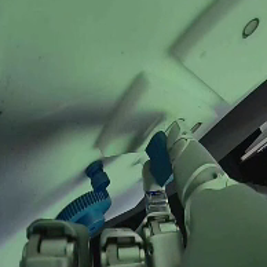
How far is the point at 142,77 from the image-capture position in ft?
0.324

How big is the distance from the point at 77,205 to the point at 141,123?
0.081m

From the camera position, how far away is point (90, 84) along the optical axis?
8.5cm

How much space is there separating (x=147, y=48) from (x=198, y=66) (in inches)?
1.39

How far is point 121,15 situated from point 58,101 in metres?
0.037

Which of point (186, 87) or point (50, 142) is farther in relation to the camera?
point (186, 87)

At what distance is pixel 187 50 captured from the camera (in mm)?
92

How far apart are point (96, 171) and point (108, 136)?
2.8 centimetres

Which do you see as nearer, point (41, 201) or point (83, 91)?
point (83, 91)

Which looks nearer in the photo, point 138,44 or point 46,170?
point 138,44

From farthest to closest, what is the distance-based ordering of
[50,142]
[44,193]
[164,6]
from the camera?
[44,193] > [50,142] > [164,6]

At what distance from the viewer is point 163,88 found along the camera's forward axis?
4.44 inches

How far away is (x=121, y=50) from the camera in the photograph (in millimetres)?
80

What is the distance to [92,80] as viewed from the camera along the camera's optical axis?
0.085 meters

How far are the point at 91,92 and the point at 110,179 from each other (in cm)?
10.4

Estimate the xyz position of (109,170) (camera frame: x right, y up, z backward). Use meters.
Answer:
(-0.021, -0.024, -0.164)

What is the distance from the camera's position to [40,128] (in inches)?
3.35

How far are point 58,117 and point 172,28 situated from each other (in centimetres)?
5.9

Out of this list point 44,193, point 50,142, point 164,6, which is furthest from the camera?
point 44,193

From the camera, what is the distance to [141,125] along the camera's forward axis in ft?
0.424

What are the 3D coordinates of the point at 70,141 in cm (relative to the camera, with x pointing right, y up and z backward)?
(-3.5, -0.2, -10.6)

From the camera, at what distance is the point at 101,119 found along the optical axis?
0.108 metres

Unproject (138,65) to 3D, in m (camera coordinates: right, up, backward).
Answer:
(0.001, 0.026, -0.091)
